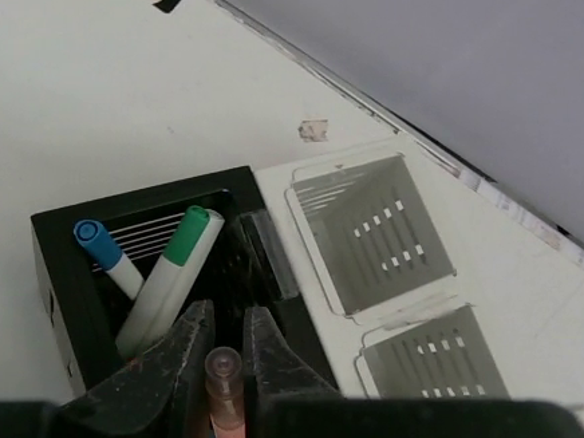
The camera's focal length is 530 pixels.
- distance between the green-capped marker at column 182, row 247 and the surface at column 70, row 68: 212 mm
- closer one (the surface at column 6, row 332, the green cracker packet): Can't see any green cracker packet
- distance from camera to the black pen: Not found
